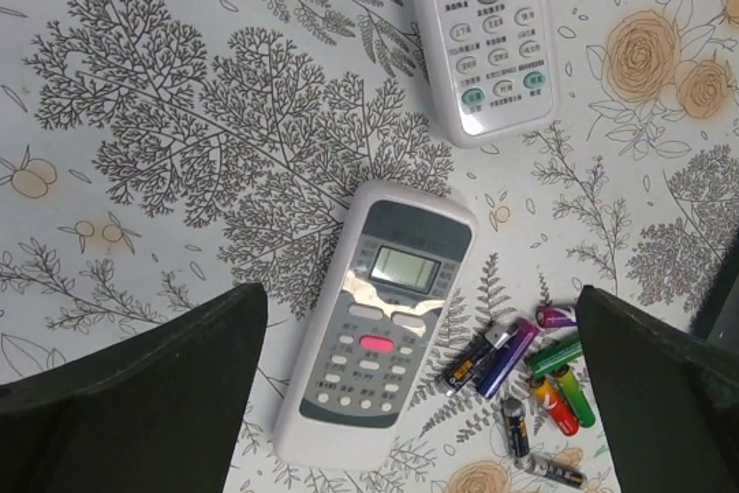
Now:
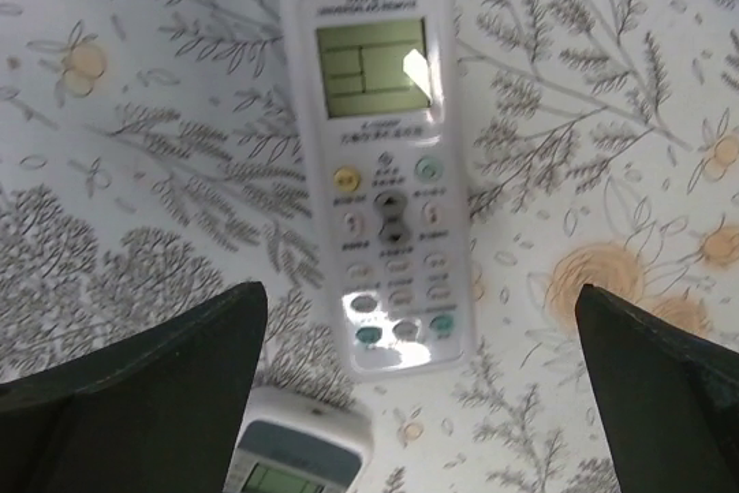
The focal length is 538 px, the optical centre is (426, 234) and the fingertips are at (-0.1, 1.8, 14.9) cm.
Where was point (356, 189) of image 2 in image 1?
out of view
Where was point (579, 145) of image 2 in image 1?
out of view
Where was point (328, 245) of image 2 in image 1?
[433, 7]
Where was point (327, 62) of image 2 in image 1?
out of view
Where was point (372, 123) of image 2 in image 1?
out of view
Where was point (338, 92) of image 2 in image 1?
out of view
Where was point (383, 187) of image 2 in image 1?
out of view
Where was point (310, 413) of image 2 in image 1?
[420, 194]
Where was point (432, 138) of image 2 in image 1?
out of view
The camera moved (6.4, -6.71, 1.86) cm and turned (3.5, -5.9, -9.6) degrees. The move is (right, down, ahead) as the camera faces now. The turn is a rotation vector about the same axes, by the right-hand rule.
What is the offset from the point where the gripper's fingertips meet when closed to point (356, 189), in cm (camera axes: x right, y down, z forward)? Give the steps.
Same point in image 1: out of view, so can't triangulate
Depth by eye ≈ 16.3 cm
Right of the camera = (x - centre x) * depth / focal length = (356 - 426) * 16.3 / 538 = -2.1 cm
Down from the camera = (y - centre y) * depth / focal length = (189 - 234) * 16.3 / 538 = -1.4 cm
From the fingertips = (right, down, depth) - fingertips = (-2.1, -1.4, 16.3) - (-0.1, 1.8, 14.9) = (-2.0, -3.2, 1.4) cm
Between the fingers? no
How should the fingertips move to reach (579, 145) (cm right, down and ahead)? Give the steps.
Same point in image 1: out of view, so can't triangulate
Depth by eye ≈ 19.1 cm
Right of the camera = (x - centre x) * depth / focal length = (579 - 426) * 19.1 / 538 = 5.4 cm
Down from the camera = (y - centre y) * depth / focal length = (145 - 234) * 19.1 / 538 = -3.2 cm
From the fingertips = (right, down, depth) - fingertips = (5.4, -3.2, 19.1) - (-0.1, 1.8, 14.9) = (5.5, -5.0, 4.2) cm
Between the fingers? no
